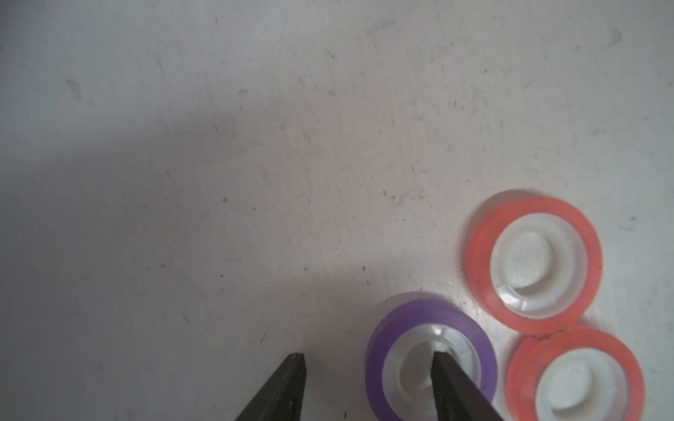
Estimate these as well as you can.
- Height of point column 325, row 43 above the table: 0 inches
